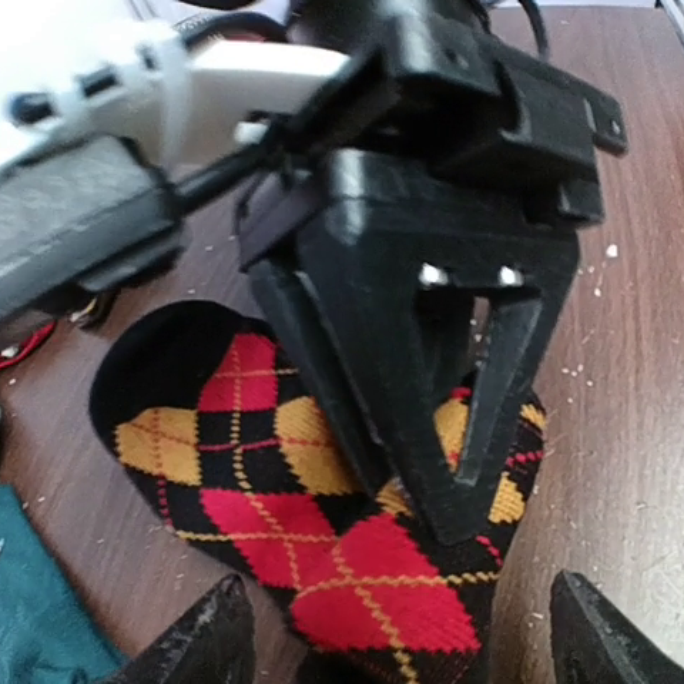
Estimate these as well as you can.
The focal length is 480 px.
(1) After turning the image a quarter turn clockwise, would the argyle sock at 235,459 sit below or above the teal sock at 23,627? Format: JSON
Solution: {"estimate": "below"}
(2) With only leftward moves allowed in the camera's view, which of the argyle sock at 235,459 or the teal sock at 23,627 should be moved to close the gap between them? Format: JSON
Solution: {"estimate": "the argyle sock"}
